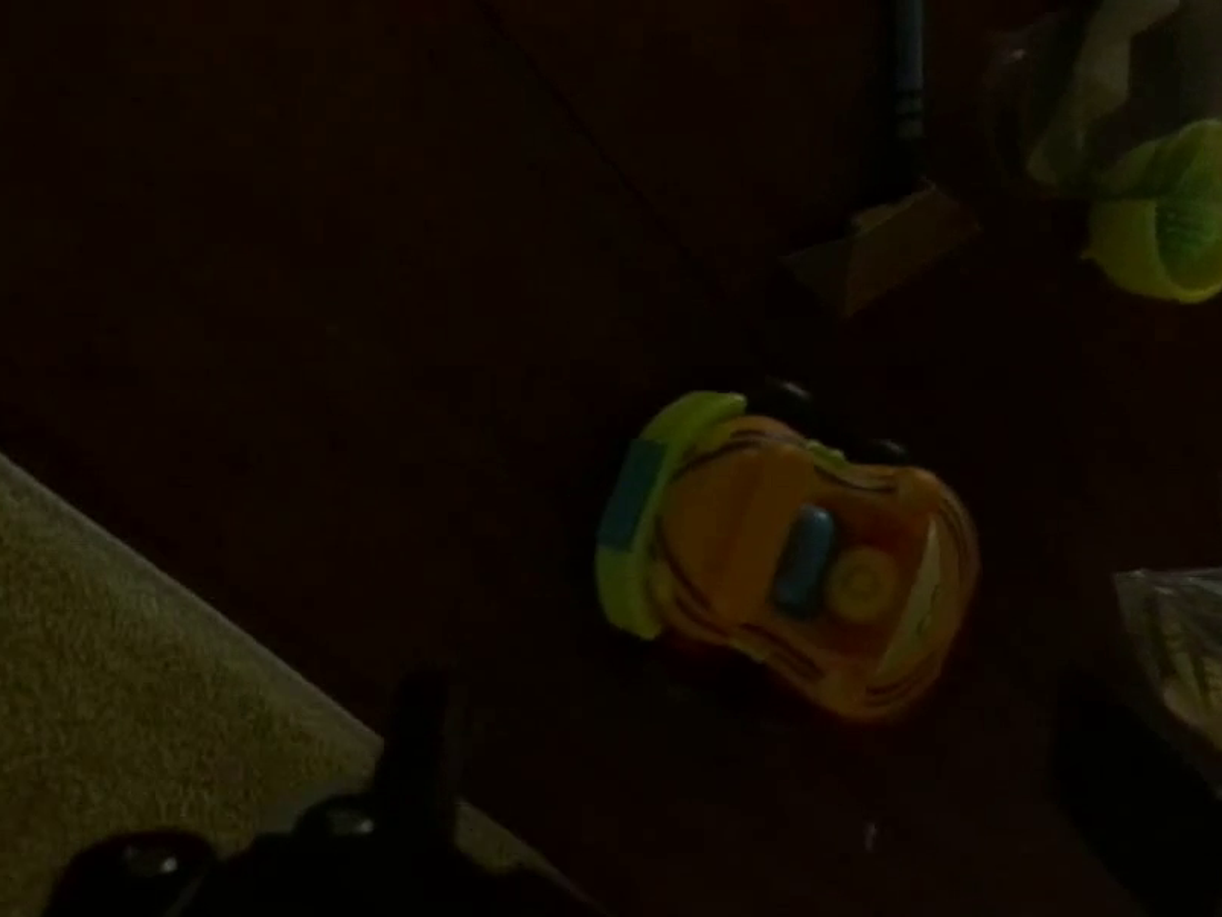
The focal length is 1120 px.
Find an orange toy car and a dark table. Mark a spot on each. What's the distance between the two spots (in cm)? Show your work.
Orange toy car: at (773, 558), depth ~ 28.8 cm
Dark table: at (224, 303), depth ~ 27.2 cm
Difference across the image ~ 15.0 cm
Depth difference = 28.8 - 27.2 = 1.6 cm
Total distance = sqrt(difference across the image**2 + depth difference**2) = sqrt(15.0**2 + 1.6**2) = 15.1 cm
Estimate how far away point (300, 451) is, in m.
0.29
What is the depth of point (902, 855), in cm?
42.5
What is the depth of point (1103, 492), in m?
0.44
